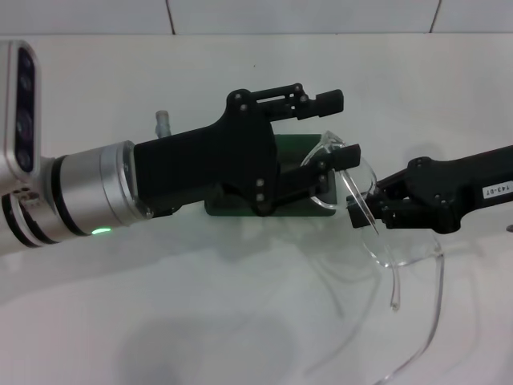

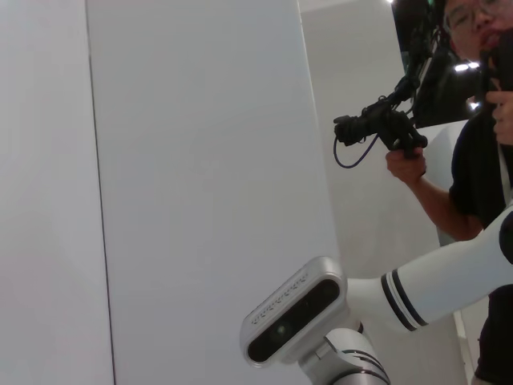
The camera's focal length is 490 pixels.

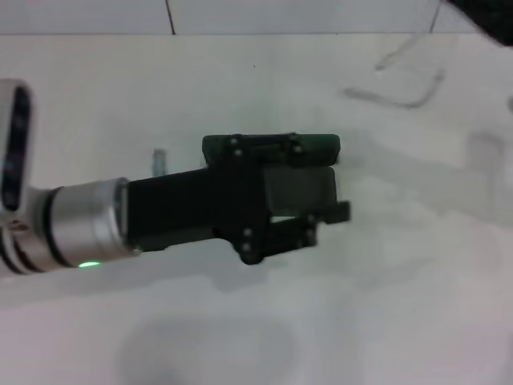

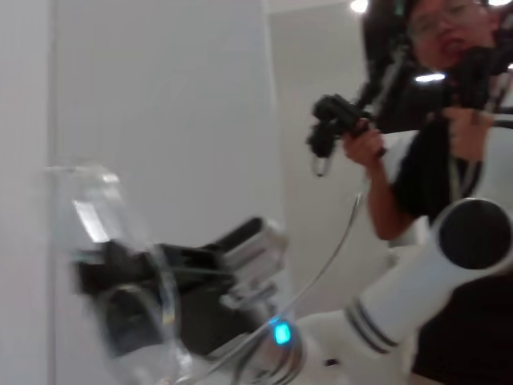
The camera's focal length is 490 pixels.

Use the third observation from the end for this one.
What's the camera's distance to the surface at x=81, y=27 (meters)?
0.868
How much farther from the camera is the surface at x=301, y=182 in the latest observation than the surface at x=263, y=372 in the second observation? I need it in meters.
1.005
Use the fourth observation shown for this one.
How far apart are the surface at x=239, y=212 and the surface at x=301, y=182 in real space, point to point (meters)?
0.996
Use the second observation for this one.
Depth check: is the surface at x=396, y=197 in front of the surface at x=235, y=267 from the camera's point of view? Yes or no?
no
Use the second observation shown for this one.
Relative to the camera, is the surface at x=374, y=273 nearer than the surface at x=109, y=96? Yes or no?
no
